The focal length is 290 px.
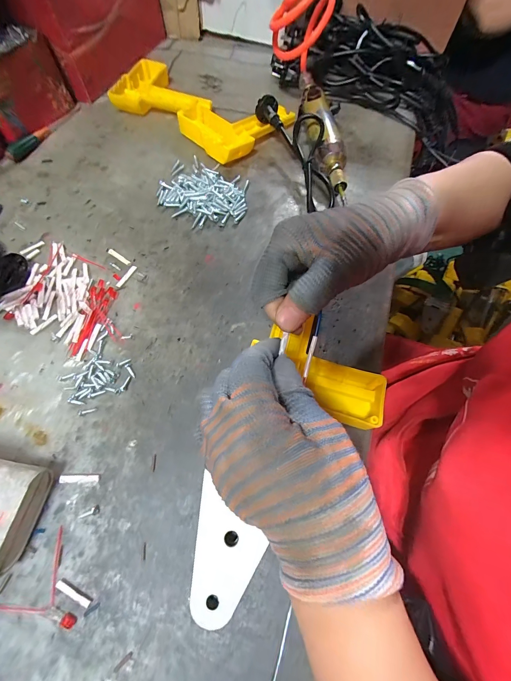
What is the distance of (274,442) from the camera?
0.429 feet

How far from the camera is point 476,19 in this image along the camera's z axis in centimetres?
58.8

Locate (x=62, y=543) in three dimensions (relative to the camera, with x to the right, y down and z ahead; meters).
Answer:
(-0.138, 0.146, 0.206)

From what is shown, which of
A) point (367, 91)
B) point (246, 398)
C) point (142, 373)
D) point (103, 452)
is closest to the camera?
point (246, 398)

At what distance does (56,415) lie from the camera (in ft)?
0.802

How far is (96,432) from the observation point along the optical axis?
0.239 metres

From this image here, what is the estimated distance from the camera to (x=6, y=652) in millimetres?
180

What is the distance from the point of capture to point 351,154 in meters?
0.404

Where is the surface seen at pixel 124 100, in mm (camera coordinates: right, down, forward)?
(-192, -351, 420)

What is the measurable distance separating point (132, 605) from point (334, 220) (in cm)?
28.7

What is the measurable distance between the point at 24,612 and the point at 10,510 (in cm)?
6.7

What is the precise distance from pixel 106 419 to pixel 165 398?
5.1 cm

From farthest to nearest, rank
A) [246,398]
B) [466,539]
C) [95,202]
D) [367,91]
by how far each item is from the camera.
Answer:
[367,91], [95,202], [466,539], [246,398]

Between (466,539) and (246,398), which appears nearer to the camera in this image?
(246,398)

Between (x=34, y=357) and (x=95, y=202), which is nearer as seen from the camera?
(x=34, y=357)

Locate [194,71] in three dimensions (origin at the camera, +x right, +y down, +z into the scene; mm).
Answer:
(-104, -458, 489)

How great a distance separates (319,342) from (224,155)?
0.910ft

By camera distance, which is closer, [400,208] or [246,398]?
[246,398]

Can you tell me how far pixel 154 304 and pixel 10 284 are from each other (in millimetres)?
145

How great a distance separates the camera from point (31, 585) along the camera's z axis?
0.641 ft

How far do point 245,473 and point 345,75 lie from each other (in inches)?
23.12

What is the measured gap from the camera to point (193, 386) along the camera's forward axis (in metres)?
0.258

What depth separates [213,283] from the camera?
0.308m
